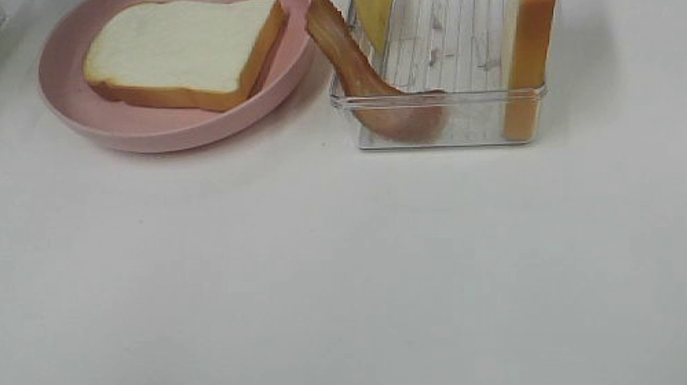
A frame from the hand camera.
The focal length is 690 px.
The real-world width of the bread slice at (x=181, y=54) is close to 134 millimeters.
The bread slice at (x=181, y=54) is at a depth of 490 millimeters.
